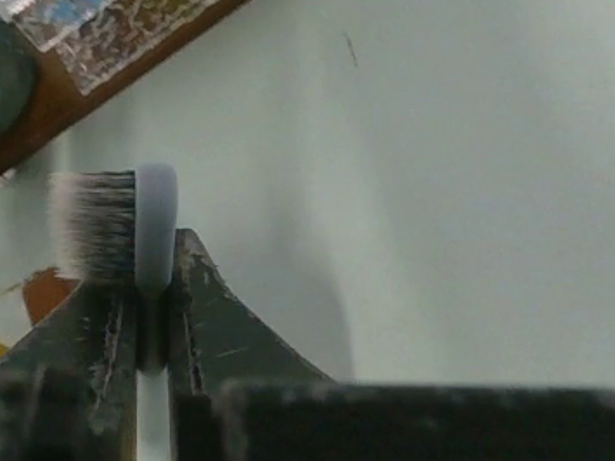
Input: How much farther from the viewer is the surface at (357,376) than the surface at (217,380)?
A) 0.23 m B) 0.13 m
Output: A) 0.23 m
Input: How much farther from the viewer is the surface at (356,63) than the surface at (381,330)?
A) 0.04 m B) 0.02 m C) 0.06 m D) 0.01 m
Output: C) 0.06 m
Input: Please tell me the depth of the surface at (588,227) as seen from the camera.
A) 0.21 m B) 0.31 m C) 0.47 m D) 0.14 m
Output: B) 0.31 m
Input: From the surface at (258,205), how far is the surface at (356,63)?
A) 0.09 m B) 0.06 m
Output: A) 0.09 m
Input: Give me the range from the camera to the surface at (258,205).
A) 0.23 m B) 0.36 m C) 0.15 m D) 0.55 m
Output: B) 0.36 m
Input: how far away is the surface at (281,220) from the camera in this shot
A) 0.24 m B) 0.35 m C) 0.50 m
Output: B) 0.35 m
